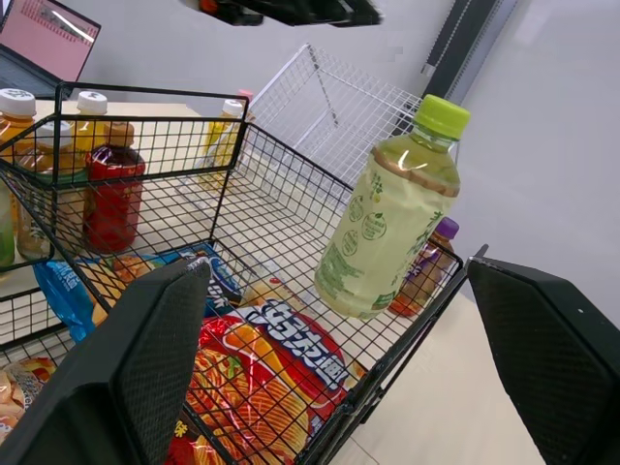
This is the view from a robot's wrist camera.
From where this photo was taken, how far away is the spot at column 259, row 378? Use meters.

I'd say 0.27 m.

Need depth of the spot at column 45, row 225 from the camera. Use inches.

Looks like 8 in.

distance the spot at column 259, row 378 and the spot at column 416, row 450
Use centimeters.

Roughly 20 cm.

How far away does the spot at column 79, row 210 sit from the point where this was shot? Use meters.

Estimated at 0.38 m.

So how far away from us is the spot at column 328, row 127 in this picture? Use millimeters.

719 mm.

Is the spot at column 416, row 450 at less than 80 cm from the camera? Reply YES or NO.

YES

